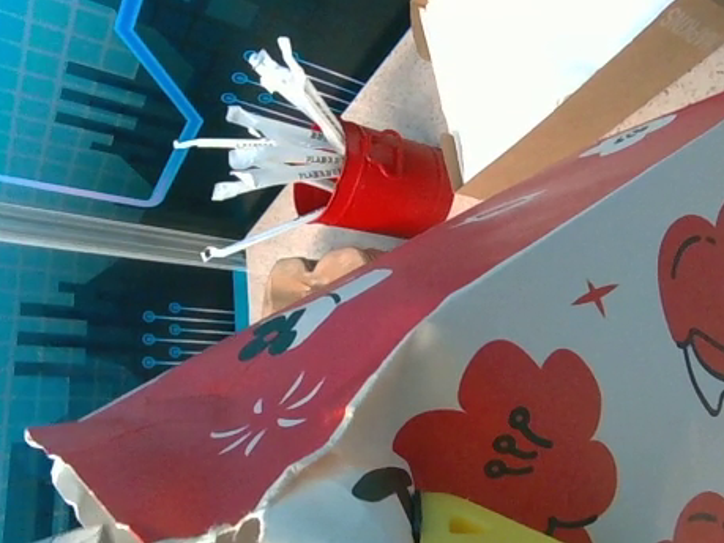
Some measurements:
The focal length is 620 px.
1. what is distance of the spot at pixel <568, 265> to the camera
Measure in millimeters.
118
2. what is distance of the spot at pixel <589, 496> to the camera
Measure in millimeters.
108
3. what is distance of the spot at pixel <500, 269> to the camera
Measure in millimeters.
109
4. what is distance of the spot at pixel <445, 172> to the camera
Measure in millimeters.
556
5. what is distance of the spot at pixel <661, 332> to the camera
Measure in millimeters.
127
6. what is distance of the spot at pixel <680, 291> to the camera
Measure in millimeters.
134
